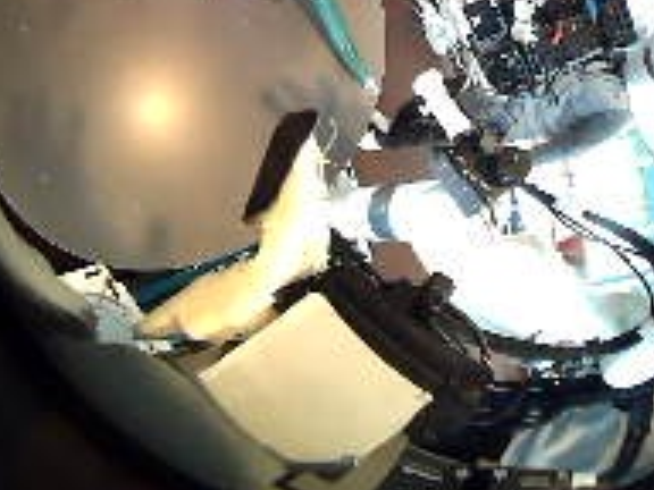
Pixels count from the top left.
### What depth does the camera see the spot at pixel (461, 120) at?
6.3 inches.

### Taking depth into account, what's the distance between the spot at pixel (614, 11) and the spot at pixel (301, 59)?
16.8 inches.

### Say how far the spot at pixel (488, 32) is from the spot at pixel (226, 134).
12.7 inches.

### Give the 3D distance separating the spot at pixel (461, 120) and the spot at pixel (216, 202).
11.6 inches.

